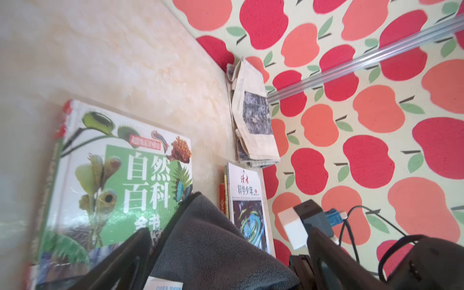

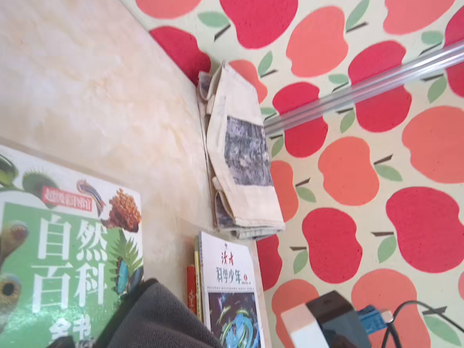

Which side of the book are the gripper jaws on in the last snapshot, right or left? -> Right
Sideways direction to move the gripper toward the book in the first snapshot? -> Left
